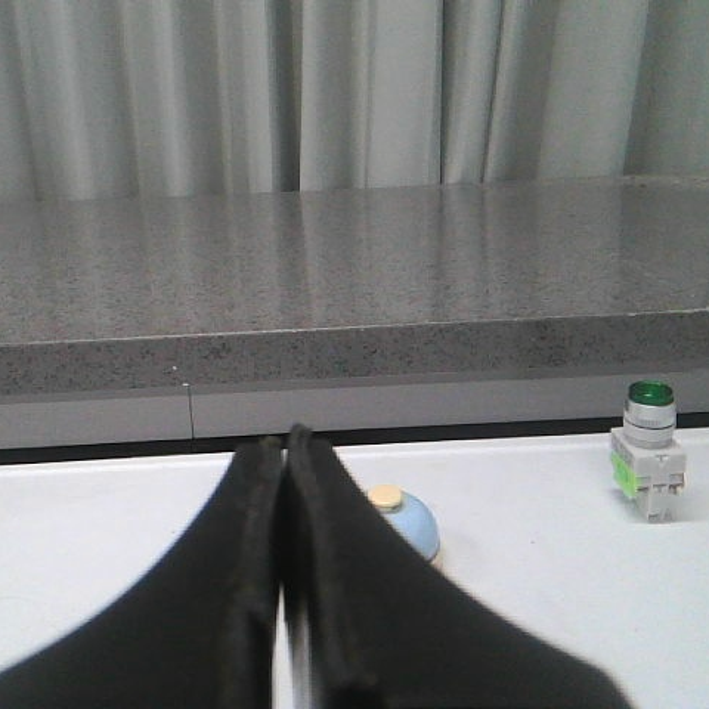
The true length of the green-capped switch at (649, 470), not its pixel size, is 8 centimetres.
